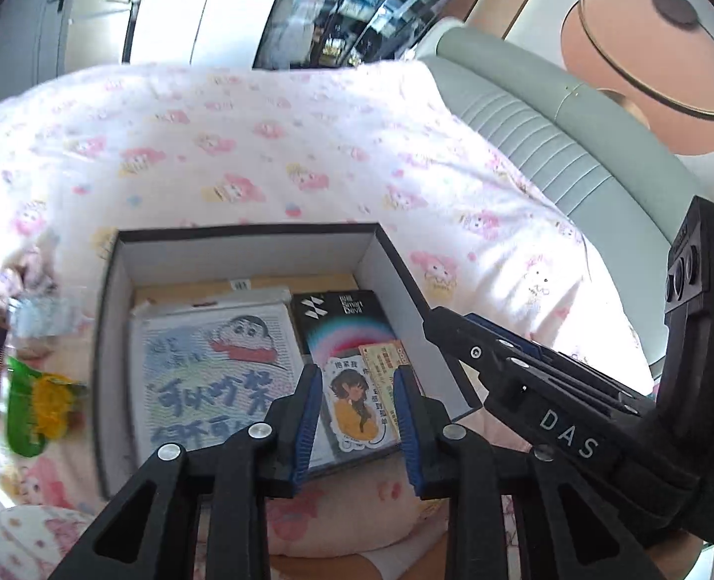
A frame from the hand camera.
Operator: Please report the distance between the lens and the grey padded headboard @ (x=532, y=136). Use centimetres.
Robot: 81.3 centimetres.
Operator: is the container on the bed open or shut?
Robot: Open
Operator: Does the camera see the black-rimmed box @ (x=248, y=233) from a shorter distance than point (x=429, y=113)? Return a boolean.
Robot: True
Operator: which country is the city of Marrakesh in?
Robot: Morocco
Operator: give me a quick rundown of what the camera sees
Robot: A bed with a white cover printed with pink cartoon characters, and a padded grey-green headboard on the right. Various flat printed items, some with cartoon pictures, are in a dark-rimmed container on the bed, and a green and yellow item lies off to the left. The black gripper fingers and an arm marked DAS are in the foreground.
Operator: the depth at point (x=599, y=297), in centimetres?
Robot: 56.1 centimetres.
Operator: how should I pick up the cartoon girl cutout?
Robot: Grip it lightly by an edge so it doesn't bend or crease.
